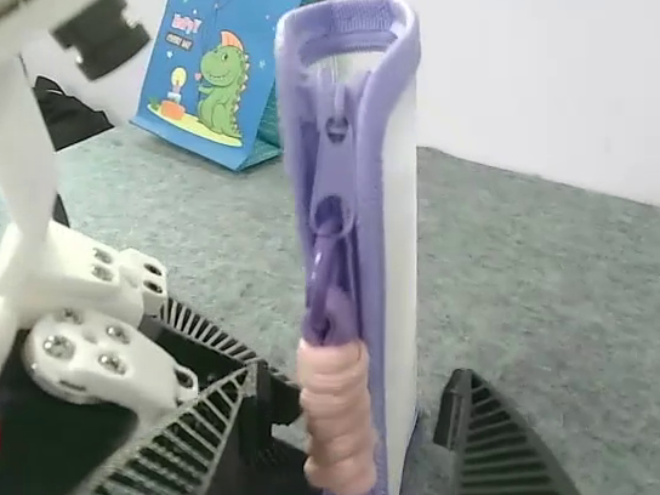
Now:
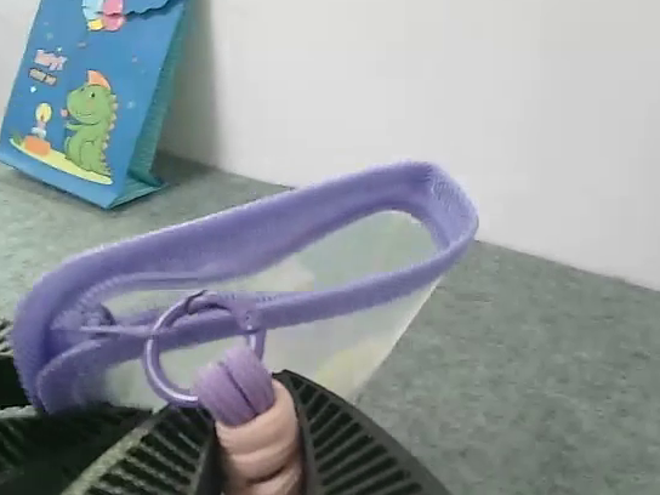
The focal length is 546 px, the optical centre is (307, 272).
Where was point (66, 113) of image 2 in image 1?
[199, 76]
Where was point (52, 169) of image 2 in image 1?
[186, 132]
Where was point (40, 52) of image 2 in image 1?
[177, 16]
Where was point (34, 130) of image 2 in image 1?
[170, 95]
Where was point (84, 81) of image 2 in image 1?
[218, 43]
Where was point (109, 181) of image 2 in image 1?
[239, 143]
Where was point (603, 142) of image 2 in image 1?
out of view
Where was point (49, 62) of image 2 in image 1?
[185, 26]
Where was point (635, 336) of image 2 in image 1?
out of view
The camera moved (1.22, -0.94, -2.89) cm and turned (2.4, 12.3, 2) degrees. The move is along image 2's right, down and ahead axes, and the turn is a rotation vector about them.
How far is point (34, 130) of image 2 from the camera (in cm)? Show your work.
Same point in image 1: (170, 95)
Lens distortion: small
Corrected for the turn = (170, 95) rotated by (-2.4, -12.3, -2) degrees = (33, 114)
Parallax in y = 114 - 130 = -16 px
Pixels from centre = 114 - 272 = -158 px
Depth = (focal length * move down - pixels from centre * move ahead) / parallax = (546 * (-0.94) - (-158) * (-2.89)) / (-16) = (-513.24 - 456.62) / (-16) = -969.86 / (-16) = 60.6 cm
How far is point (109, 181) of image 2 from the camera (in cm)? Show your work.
Same point in image 1: (239, 143)
Lens distortion: small
Corrected for the turn = (239, 143) rotated by (-2.4, -12.3, -2) degrees = (112, 166)
Parallax in y = 166 - 181 = -15 px
Pixels from centre = 166 - 272 = -106 px
Depth = (focal length * move down - pixels from centre * move ahead) / parallax = (546 * (-0.94) - (-106) * (-2.89)) / (-15) = (-513.24 - 306.34) / (-15) = -819.58 / (-15) = 54.6 cm
